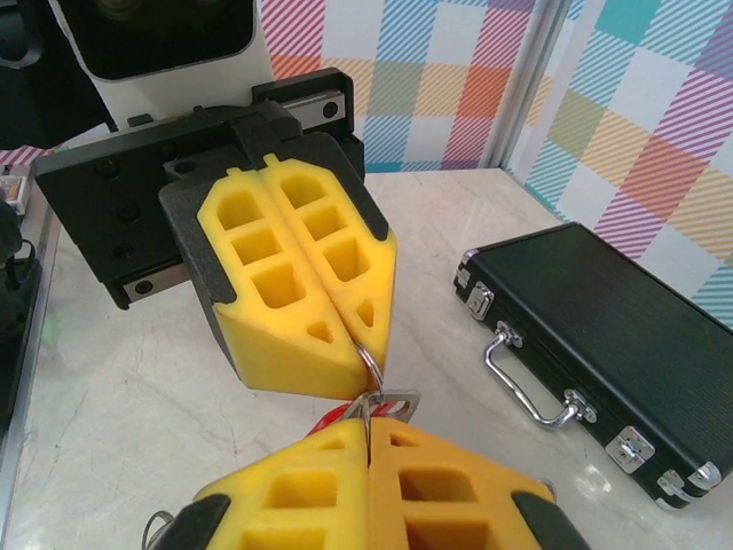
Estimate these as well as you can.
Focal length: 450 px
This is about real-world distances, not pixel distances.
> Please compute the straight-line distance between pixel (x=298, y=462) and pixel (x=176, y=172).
approx 8.7 centimetres
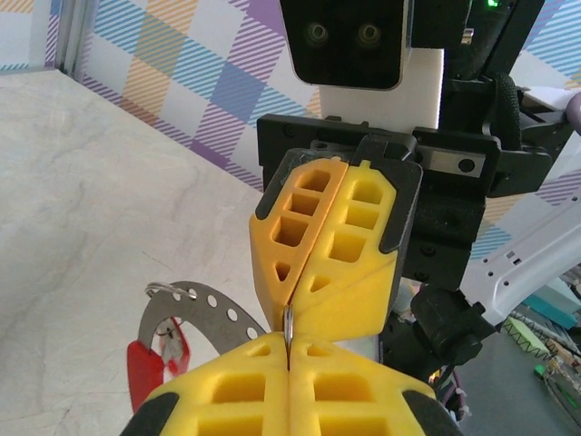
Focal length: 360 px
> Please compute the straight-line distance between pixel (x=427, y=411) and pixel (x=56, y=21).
approx 86.4 centimetres
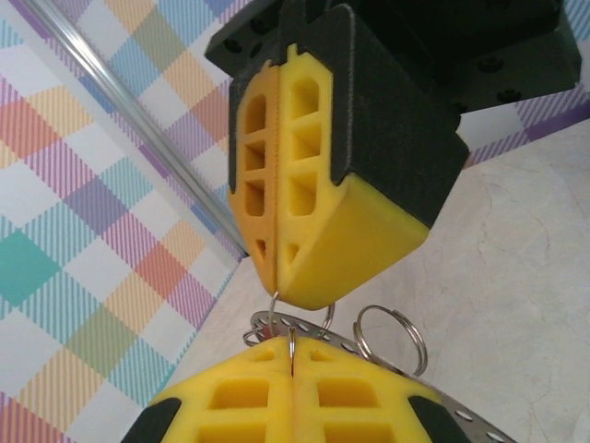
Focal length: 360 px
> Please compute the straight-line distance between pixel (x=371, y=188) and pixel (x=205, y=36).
approx 71.2 centimetres
